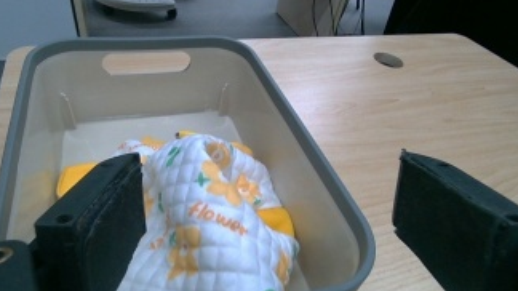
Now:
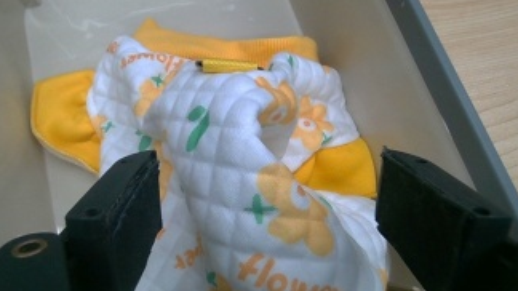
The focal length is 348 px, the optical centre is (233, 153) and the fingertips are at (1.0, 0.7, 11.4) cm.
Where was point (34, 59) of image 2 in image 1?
[64, 157]
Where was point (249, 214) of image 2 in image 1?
[196, 183]
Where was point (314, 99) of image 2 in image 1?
[249, 178]
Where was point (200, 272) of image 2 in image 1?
[165, 245]
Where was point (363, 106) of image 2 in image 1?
[284, 189]
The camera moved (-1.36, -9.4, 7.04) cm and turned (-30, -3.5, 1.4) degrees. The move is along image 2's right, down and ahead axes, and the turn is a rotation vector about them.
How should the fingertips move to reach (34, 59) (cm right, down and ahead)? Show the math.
In image 1: (64, 157)
Lens distortion: small
With the camera's turn undone = (64, 157) rotated by (30, 3.5, -1.4) degrees = (66, -35)
Shift in y = -35 - 59 = -94 px
Pixels from centre = -35 - 153 = -188 px
Depth = (focal length · move down - pixels from centre · move ahead) / shift = (348 · (-9.4) - (-188) · 7.04) / (-94) = (-3271.2 - (-1323.52)) / (-94) = -1947.68 / (-94) = 20.7 cm
Right of the camera ≈ -12.0 cm
Down from the camera ≈ -5.6 cm
Offset = (right, down, depth) - fingertips = (-12.0, -5.6, 20.7) - (1.0, 0.7, 11.4) = (-13.0, -6.3, 9.3) cm
Between the fingers? no
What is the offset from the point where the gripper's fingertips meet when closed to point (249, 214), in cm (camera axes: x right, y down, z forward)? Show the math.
In image 1: (196, 183)
Lens distortion: small
With the camera's turn undone = (196, 183) rotated by (30, 3.5, -1.4) degrees = (214, -9)
Shift in y = -9 - 214 = -223 px
Pixels from centre = -9 - 153 = -162 px
Depth = (focal length · move down - pixels from centre · move ahead) / shift = (348 · (-9.4) - (-162) · 7.04) / (-223) = (-3271.2 - (-1140.48)) / (-223) = -2130.72 / (-223) = 9.6 cm
Right of the camera = (x - centre x) · depth / focal length = (249 - 233) · 9.6 / 348 = 0.4 cm
Down from the camera = (y - centre y) · depth / focal length = (214 - 153) · 9.6 / 348 = 1.7 cm
Offset = (right, down, depth) - fingertips = (0.4, 1.7, 9.6) - (1.0, 0.7, 11.4) = (-0.6, 1.0, -1.8) cm
Between the fingers? yes
